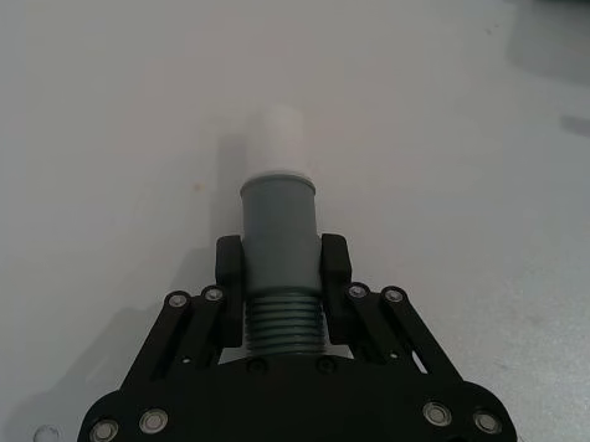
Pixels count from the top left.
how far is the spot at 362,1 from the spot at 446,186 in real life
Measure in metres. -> approximately 0.100 m
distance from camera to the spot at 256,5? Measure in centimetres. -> approximately 21.9 cm
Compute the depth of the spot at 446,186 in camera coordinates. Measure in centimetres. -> approximately 19.4 cm
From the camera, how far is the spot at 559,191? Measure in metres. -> approximately 0.203 m
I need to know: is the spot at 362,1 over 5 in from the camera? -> yep
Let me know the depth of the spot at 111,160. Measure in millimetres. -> approximately 184 mm
